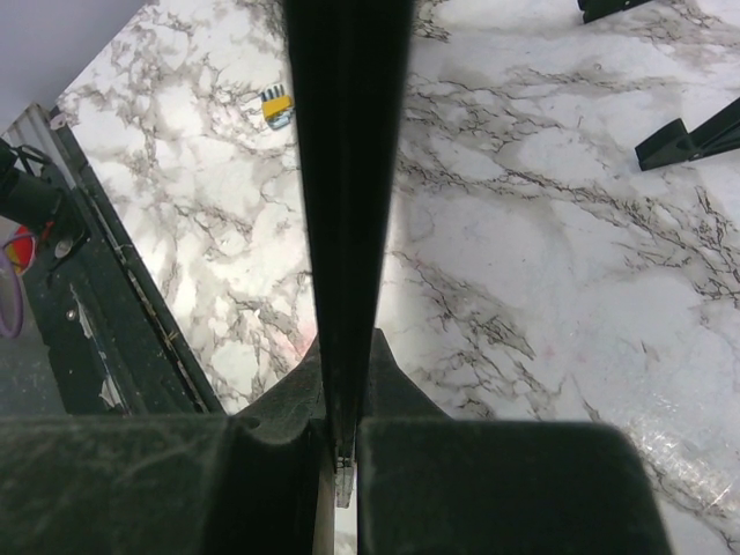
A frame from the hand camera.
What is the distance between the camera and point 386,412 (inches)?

3

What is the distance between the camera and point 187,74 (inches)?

23

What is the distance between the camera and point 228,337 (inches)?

16

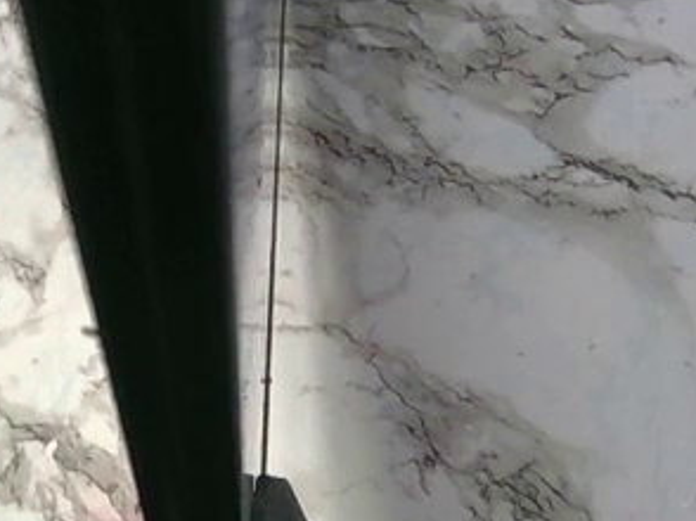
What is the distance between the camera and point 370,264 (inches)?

15

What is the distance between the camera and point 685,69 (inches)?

14

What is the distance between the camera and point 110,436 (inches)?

15

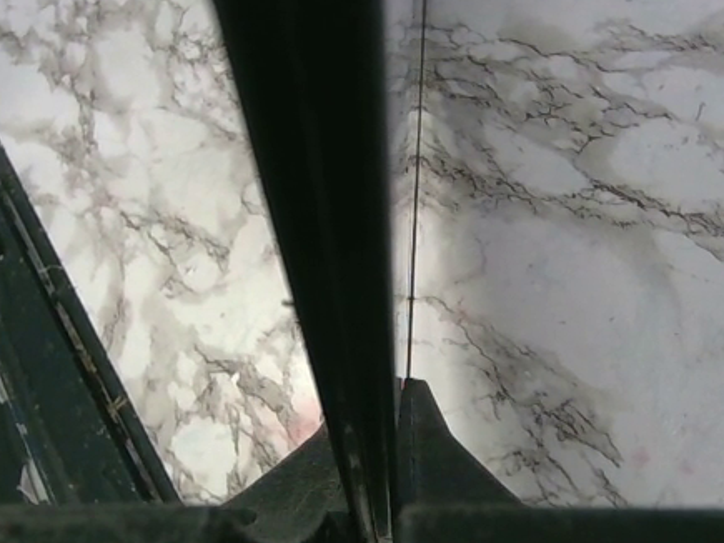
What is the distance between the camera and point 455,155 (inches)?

15

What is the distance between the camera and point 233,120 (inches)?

20

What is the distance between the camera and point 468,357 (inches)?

13

